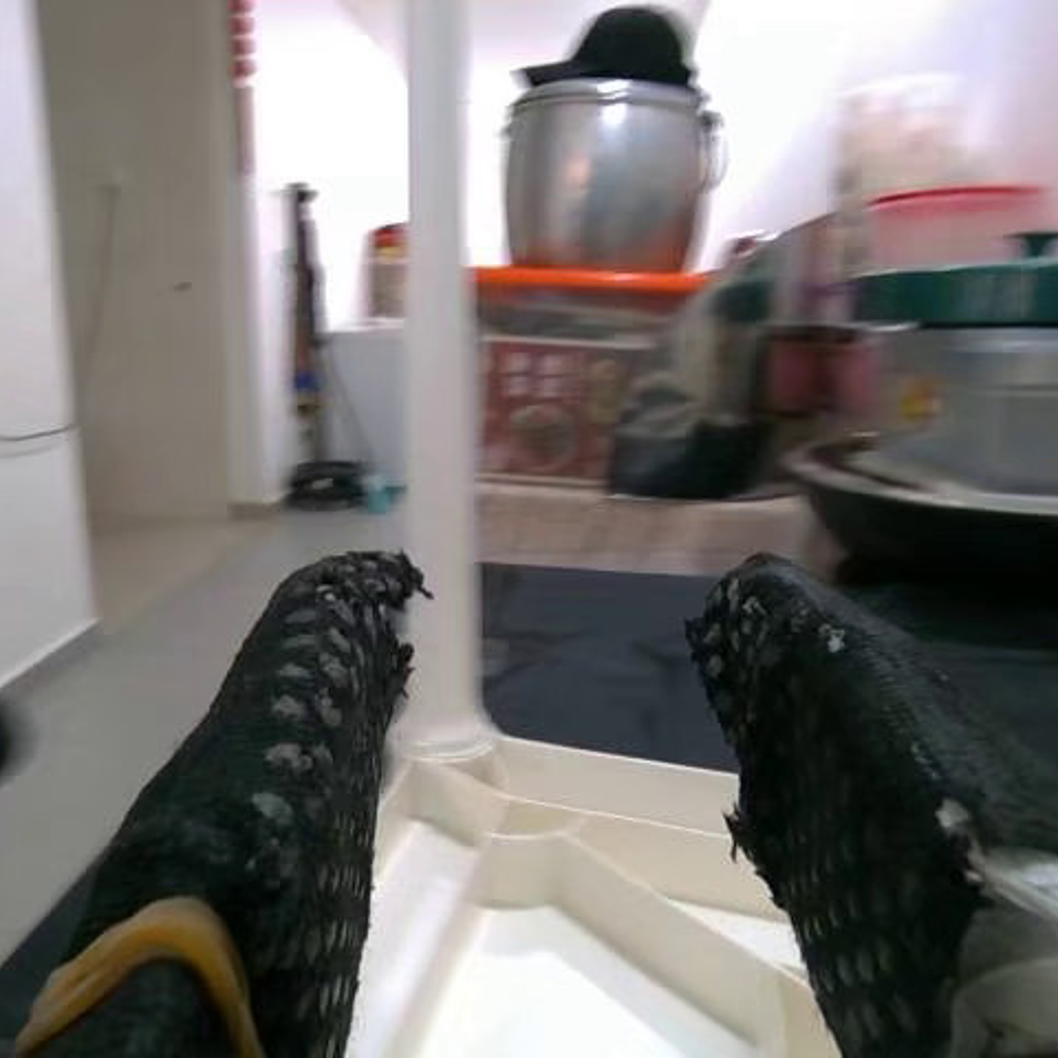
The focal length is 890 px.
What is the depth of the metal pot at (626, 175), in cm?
115.0
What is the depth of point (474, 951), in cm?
34.1
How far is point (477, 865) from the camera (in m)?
0.375
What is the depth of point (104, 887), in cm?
6.2
